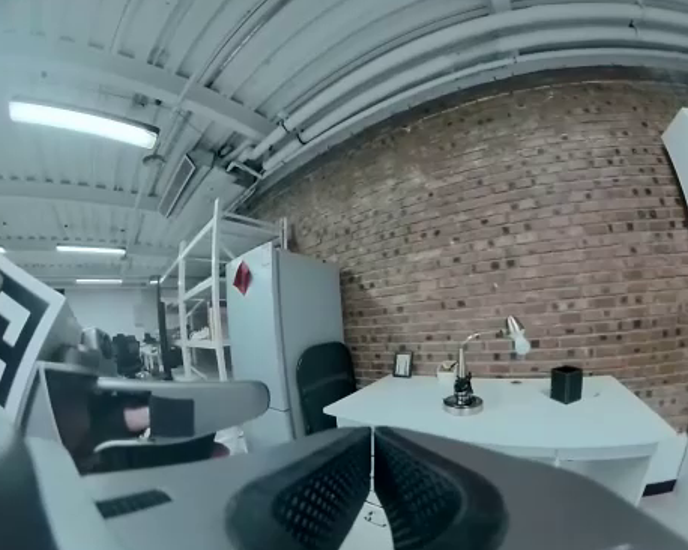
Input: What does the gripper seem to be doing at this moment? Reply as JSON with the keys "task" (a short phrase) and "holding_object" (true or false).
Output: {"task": "facing a workspace with nothing visibly grasped", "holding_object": false}
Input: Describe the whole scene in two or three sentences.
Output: A gripper with dark, textured fingers points into an industrial-style room with a brick wall and exposed pipes along the ceiling. Ahead is a white desk holding a metallic lamp, a small picture frame and a black square holder, with a dark chair beside it. To the left are a tall pale cabinet or fridge with a red item on it, white shelving, and a cluttered area under bright strip lights.
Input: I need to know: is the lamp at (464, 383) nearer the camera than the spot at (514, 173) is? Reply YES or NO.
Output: YES
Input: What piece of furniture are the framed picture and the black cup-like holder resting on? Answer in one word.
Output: Desk
